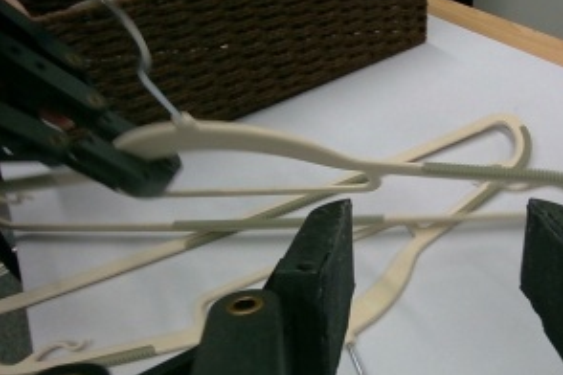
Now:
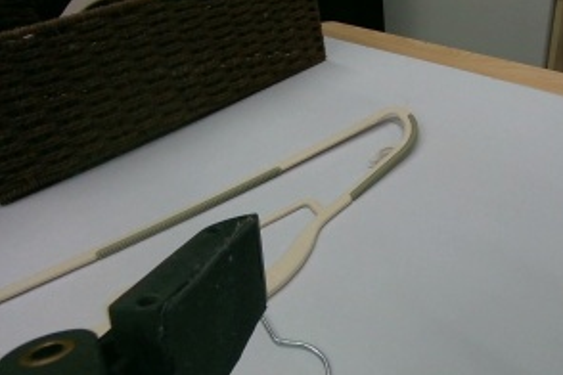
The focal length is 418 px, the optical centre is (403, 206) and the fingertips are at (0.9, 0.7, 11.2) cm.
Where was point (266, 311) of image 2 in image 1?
[356, 347]
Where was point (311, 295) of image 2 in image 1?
[406, 337]
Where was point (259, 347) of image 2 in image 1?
out of view
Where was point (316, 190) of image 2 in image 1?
[415, 205]
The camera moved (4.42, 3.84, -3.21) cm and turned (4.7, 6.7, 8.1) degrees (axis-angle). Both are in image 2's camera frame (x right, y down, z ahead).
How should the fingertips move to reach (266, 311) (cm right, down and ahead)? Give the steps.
Same point in image 1: (356, 347)
Lens distortion: small
Without the rotation = (356, 347) rotated by (-4.7, -6.7, -8.1) degrees = (327, 398)
Disparity in y = 398 - 311 = 87 px
Pixels from centre = 398 - 206 = 192 px
Depth = (focal length × move down - pixels from centre × move ahead) / disparity = (418 × 3.84 - 192 × (-3.21)) / 87 = (1605.12 - (-616.32)) / 87 = 2221.44 / 87 = 25.5 cm
Right of the camera = (x - centre x) × depth / focal length = (266 - 403) × 25.5 / 418 = -8.4 cm
Down from the camera = (y - centre y) × depth / focal length = (311 - 206) × 25.5 / 418 = 6.4 cm
From the fingertips = (right, down, depth) - fingertips = (-8.4, 6.4, 25.5) - (0.9, 0.7, 11.2) = (-9.3, 5.7, 14.3) cm
Is that point where the fingertips would close? no
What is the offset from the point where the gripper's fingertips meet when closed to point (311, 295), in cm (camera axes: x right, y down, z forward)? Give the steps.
Same point in image 1: (406, 337)
Lens distortion: small
Without the rotation = (406, 337) rotated by (-4.7, -6.7, -8.1) degrees = (378, 378)
Disparity in y = 378 - 295 = 83 px
Pixels from centre = 378 - 206 = 172 px
Depth = (focal length × move down - pixels from centre × move ahead) / disparity = (418 × 3.84 - 172 × (-3.21)) / 83 = (1605.12 - (-552.12)) / 83 = 2157.24 / 83 = 26.0 cm
Right of the camera = (x - centre x) × depth / focal length = (311 - 403) × 26.0 / 418 = -5.7 cm
Down from the camera = (y - centre y) × depth / focal length = (295 - 206) × 26.0 / 418 = 5.5 cm
From the fingertips = (right, down, depth) - fingertips = (-5.7, 5.5, 26.0) - (0.9, 0.7, 11.2) = (-6.6, 4.8, 14.8) cm
Is that point where the fingertips would close? no
